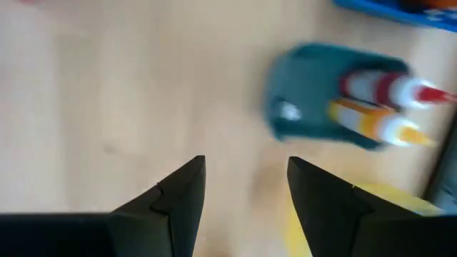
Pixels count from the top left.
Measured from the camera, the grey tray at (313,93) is 29.3 cm away.
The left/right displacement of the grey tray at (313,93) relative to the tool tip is 9.7 cm right.
